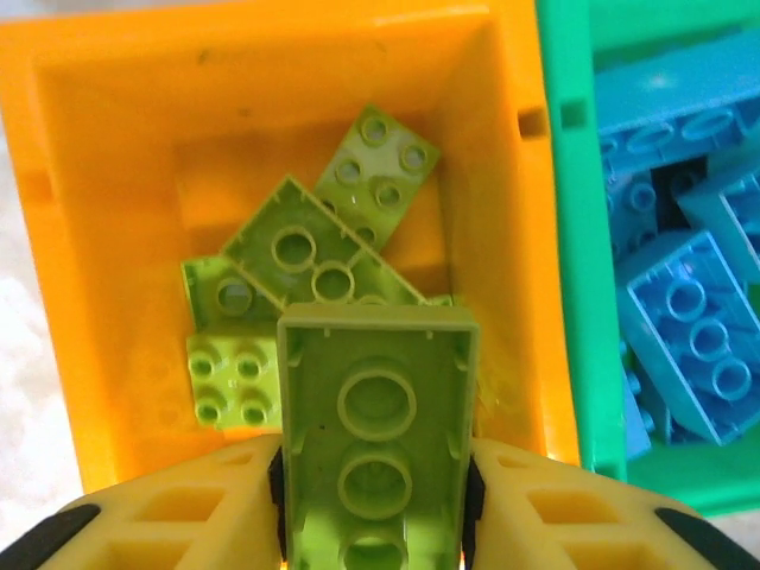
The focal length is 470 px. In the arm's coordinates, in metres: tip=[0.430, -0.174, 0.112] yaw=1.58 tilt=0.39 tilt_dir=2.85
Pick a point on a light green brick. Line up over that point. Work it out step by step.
Light green brick: at (377, 392)
Going straight down, the gripper lands at: (376, 459)
Offset right in the picture ≈ -0.001 m
Offset up in the picture ≈ 0.018 m
Picture right, in the arm's axes = (cos(yaw), sin(yaw)) = (cos(1.58), sin(1.58)) = (-0.009, 1.000)
Picture up, in the arm's axes = (-sin(yaw), cos(yaw)) = (-1.000, -0.009)
Move = offset right · picture right + offset up · picture up = -0.001 · (-0.009, 1.000) + 0.018 · (-1.000, -0.009) = (-0.018, -0.001) m
New position = tip + move = (0.430, -0.174) + (-0.018, -0.001) = (0.412, -0.175) m
Length of the move = √((-0.018)² + (-0.001)²) = 0.018 m
Lined up before the move (within 0.02 m)? 0.018 < 0.02, so yes
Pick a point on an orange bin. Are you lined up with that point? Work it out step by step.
Orange bin: at (95, 178)
Going straight down, the gripper lands at: (376, 459)
Offset right in the picture ≈ -0.065 m
Offset up in the picture ≈ 0.060 m
Picture right, in the arm's axes = (cos(yaw), sin(yaw)) = (cos(1.58), sin(1.58)) = (-0.009, 1.000)
Picture up, in the arm's axes = (-sin(yaw), cos(yaw)) = (-1.000, -0.009)
Move = offset right · picture right + offset up · picture up = -0.065 · (-0.009, 1.000) + 0.060 · (-1.000, -0.009) = (-0.059, -0.066) m
New position = tip + move = (0.430, -0.174) + (-0.059, -0.066) = (0.371, -0.240) m
Length of the move = √((-0.059)² + (-0.066)²) = 0.089 m
Lined up (within 0.02 m)? 0.089 ≥ 0.02, so no
